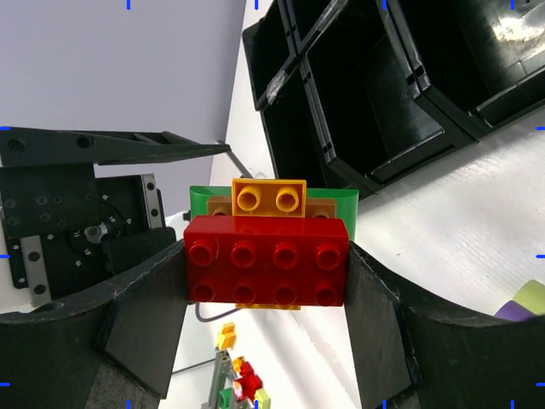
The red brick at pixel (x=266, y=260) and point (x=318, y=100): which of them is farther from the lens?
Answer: Point (x=318, y=100).
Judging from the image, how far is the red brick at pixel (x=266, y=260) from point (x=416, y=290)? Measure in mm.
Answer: Roughly 59mm.
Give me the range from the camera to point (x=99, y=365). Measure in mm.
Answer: Roughly 70mm.
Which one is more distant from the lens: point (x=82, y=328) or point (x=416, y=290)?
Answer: Point (x=416, y=290).
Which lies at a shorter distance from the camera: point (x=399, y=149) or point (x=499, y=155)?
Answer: Point (x=499, y=155).
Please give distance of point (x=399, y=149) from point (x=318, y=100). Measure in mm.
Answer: Roughly 106mm.
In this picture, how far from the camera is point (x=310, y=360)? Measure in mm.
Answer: Roughly 563mm.
